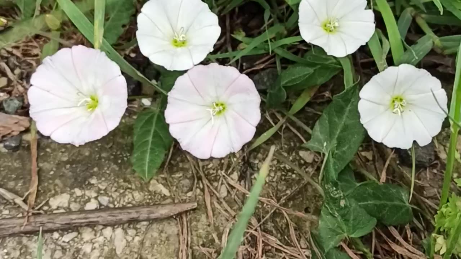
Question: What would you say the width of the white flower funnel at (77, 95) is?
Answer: Roughly 2.5 cm.

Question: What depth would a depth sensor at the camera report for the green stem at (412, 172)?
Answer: Roughly 22.8 cm.

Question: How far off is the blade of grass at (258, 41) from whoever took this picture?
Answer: Roughly 22.8 cm.

